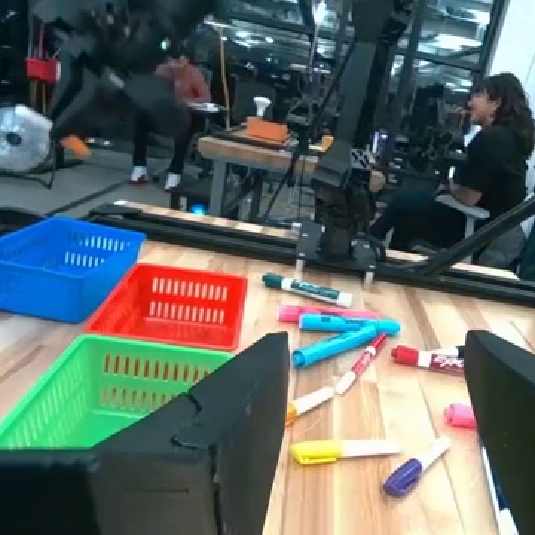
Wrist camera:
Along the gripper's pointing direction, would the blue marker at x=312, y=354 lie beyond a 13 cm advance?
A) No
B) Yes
B
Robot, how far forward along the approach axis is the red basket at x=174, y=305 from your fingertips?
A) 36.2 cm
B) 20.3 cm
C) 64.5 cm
A
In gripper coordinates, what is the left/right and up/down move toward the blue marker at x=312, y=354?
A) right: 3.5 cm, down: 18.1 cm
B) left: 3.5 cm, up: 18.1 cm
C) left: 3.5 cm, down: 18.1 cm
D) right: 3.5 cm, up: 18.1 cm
C
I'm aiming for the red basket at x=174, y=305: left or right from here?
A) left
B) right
A
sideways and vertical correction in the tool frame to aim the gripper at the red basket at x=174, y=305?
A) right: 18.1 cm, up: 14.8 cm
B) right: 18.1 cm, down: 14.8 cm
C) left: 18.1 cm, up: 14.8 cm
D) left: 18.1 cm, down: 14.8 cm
D
